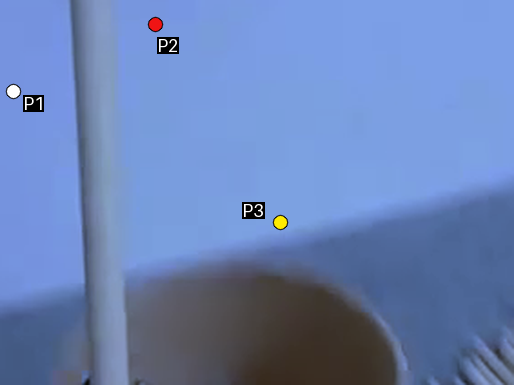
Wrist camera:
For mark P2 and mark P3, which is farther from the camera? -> Mark P3, it's more distant.
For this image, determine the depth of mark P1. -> Its depth is about 43.7 cm.
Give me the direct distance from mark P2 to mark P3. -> Best guess: 15.1 cm.
